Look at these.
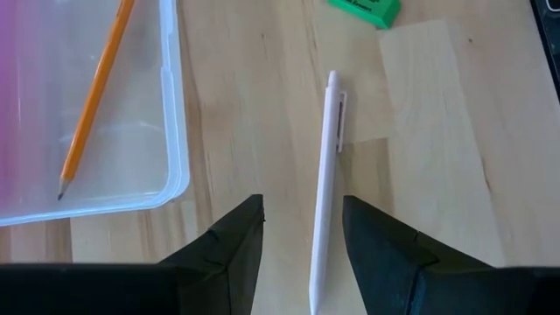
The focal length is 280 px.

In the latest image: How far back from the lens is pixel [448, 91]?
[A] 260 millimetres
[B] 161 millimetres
[B] 161 millimetres
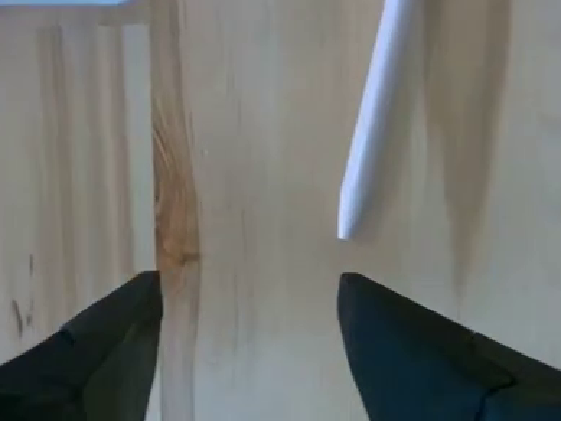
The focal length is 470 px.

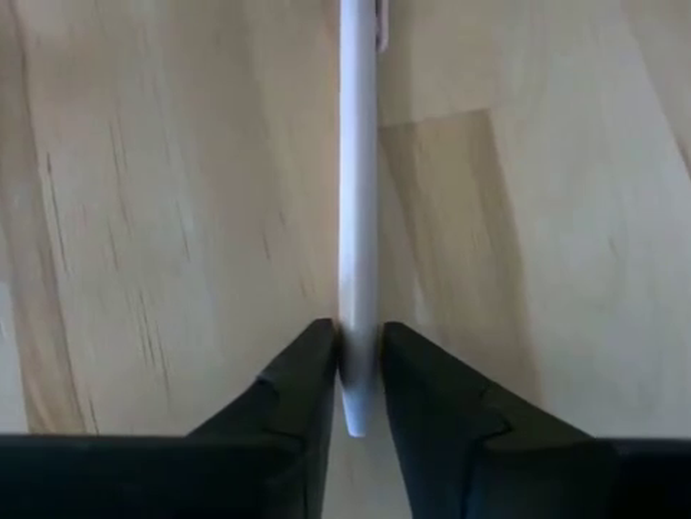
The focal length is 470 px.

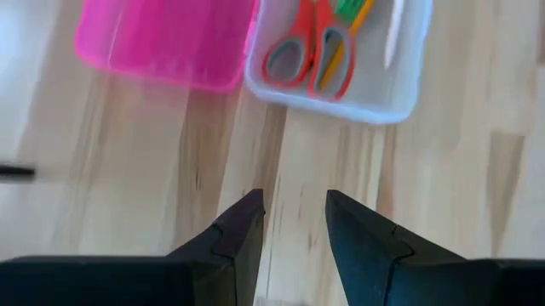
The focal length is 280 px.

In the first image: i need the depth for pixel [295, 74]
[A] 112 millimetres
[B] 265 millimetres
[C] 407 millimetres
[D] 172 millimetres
[D] 172 millimetres
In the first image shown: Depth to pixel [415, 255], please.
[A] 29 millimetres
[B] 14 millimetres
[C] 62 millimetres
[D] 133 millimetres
[C] 62 millimetres
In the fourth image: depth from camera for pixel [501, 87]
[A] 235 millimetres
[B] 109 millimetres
[A] 235 millimetres
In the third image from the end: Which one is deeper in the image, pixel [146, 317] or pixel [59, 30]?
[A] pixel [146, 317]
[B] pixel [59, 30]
[B] pixel [59, 30]
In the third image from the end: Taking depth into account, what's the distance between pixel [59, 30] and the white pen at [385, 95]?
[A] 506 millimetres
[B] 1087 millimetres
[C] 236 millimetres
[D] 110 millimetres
[D] 110 millimetres
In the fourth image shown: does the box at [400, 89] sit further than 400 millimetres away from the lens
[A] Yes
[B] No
[B] No
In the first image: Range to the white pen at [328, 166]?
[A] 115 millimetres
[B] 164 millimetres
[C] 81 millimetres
[B] 164 millimetres
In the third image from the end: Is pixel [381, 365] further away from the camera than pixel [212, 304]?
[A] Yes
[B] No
[B] No
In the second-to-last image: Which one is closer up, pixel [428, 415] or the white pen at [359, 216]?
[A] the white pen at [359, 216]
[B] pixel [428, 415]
[B] pixel [428, 415]
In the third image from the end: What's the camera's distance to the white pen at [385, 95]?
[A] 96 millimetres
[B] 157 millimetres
[B] 157 millimetres
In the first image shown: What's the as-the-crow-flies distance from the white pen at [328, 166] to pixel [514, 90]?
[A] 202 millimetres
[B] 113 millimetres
[B] 113 millimetres
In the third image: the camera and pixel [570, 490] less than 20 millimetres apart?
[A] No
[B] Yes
[A] No
